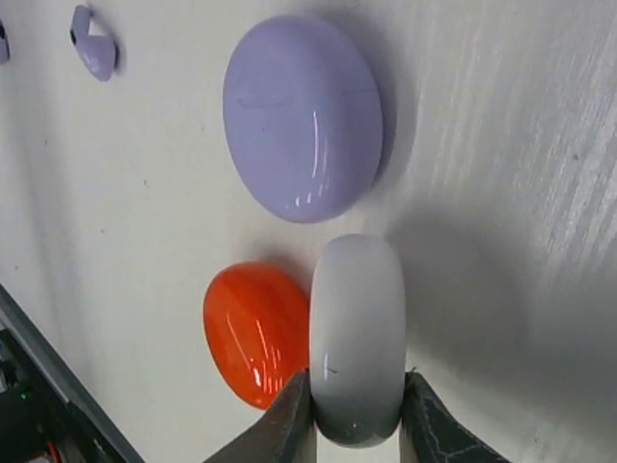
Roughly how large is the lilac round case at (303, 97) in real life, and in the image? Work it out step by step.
Real size ≈ 4.6 cm
Edge pixels: (303, 17), (303, 222)
Size in pixels = 222 - 17 = 205 px
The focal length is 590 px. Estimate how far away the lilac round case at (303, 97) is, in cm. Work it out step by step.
Distance from the camera = focal length * real size / size in pixels = 590 * 4.6 / 205 = 13.2 cm
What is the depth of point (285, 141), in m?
0.139
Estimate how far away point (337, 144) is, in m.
0.132
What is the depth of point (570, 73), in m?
0.105
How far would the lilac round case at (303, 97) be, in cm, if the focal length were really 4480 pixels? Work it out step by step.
Distance from the camera = focal length * real size / size in pixels = 4480 * 4.6 / 205 = 100.5 cm
